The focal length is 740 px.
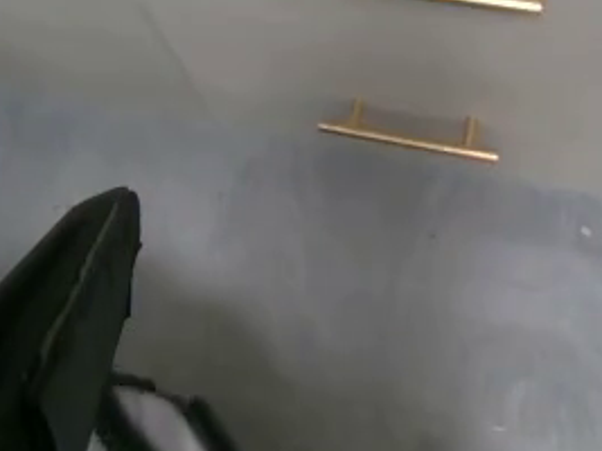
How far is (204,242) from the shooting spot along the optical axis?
795 mm

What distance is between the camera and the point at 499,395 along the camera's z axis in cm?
71.3

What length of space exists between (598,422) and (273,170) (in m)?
0.419

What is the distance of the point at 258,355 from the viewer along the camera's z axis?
76.2 centimetres

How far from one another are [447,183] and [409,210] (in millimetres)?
49

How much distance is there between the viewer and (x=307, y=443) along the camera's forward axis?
73.7 centimetres

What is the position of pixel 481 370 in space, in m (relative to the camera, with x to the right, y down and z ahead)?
(0.178, 0.145, 0.721)

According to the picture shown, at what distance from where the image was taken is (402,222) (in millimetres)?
768

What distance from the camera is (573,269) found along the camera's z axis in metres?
0.730

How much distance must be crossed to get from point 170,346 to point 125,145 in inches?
8.98

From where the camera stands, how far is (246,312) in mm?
772

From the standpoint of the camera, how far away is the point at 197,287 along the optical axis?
2.575 ft

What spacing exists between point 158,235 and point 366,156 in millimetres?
237

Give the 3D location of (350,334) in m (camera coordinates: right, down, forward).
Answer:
(0.050, 0.111, 0.750)

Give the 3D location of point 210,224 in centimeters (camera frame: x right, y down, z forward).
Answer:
(-9.5, -0.1, 79.9)

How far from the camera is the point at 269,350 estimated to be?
76.0 centimetres

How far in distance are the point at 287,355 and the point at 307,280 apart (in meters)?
0.079

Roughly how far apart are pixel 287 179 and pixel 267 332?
0.538ft
